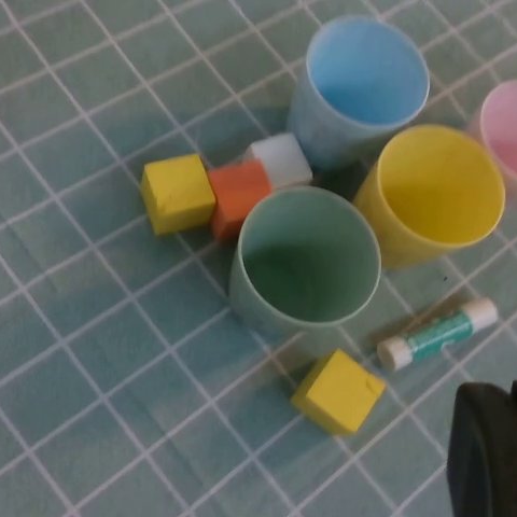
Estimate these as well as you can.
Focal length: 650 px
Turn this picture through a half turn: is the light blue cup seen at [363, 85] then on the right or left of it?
left
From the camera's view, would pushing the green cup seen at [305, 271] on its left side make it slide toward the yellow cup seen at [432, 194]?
yes
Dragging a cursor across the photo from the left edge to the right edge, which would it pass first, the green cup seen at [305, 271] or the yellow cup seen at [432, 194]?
the green cup
